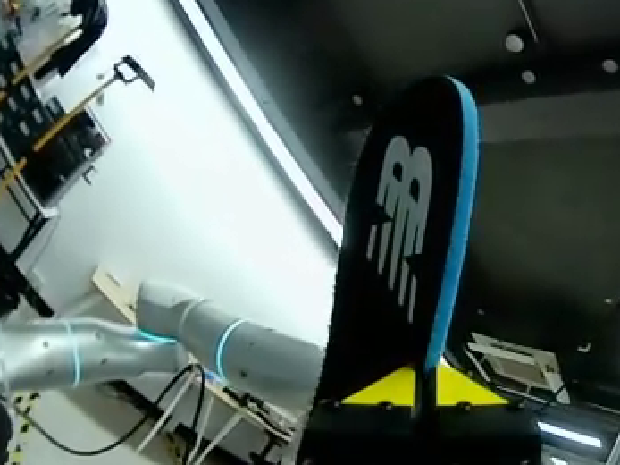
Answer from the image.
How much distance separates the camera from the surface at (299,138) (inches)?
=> That's 123.8 in.
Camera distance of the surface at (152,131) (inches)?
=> Roughly 110.4 in.
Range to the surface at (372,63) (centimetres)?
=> Roughly 283.0 cm from the viewpoint.
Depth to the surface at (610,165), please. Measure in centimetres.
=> 172.4 cm, roughly.
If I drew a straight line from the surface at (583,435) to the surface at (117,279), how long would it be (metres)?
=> About 4.758 m, straight-line.
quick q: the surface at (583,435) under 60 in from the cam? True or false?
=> False.
